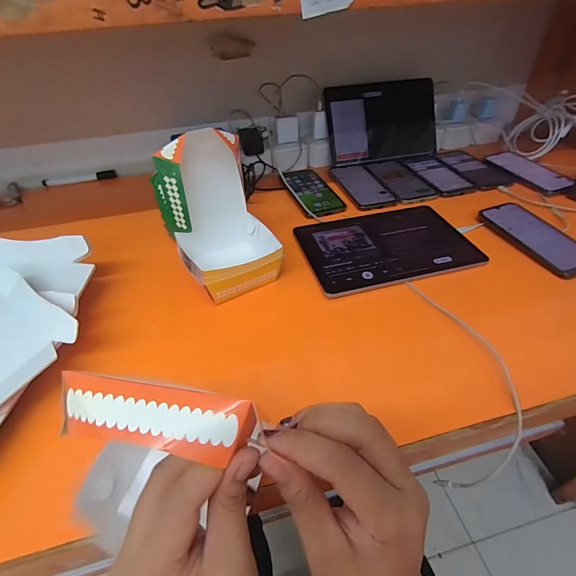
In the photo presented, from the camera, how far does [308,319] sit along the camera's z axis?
1.421 feet

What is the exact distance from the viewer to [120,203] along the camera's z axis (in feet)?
2.303

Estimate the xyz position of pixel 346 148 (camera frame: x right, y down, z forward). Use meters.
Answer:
(0.123, -0.297, 0.714)

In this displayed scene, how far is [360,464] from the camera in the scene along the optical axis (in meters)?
0.167

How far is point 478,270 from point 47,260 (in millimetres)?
637

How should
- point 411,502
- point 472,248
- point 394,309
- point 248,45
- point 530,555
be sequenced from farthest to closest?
point 530,555 → point 248,45 → point 472,248 → point 394,309 → point 411,502

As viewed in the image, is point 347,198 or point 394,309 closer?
point 394,309

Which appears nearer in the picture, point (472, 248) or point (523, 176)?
point (472, 248)

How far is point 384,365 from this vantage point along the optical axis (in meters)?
0.405

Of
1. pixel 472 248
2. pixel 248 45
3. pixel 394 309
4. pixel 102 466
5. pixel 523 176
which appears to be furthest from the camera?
pixel 523 176

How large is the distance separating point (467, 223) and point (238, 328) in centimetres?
41.7

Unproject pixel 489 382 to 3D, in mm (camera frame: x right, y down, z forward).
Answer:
(208, 97, 347)

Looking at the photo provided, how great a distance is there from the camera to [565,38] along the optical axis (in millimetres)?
738

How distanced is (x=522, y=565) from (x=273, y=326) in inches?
41.26

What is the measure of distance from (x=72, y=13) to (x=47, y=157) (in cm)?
50.7

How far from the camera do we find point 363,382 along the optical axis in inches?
15.84

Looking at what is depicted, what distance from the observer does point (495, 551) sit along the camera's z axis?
3.008 feet

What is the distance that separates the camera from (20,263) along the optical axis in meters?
0.446

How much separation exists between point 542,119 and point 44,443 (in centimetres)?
100.9

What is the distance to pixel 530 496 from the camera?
974 mm

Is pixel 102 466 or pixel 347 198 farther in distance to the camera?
pixel 347 198

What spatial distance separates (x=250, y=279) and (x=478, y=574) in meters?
0.999

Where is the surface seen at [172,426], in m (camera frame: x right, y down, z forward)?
(-0.059, 0.071, 0.171)
